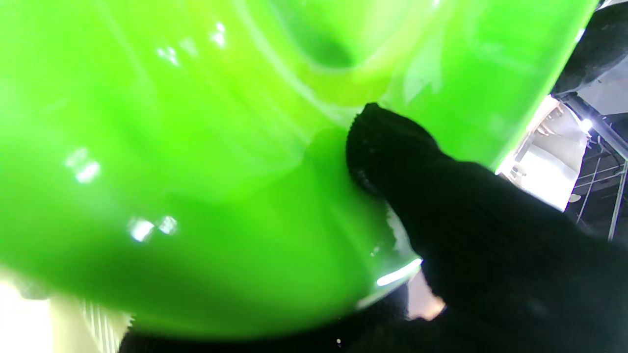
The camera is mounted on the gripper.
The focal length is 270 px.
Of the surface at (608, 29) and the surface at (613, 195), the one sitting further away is the surface at (613, 195).
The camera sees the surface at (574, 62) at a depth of 29.2 centimeters.
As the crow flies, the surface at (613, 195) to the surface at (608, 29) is 529.1 centimeters.
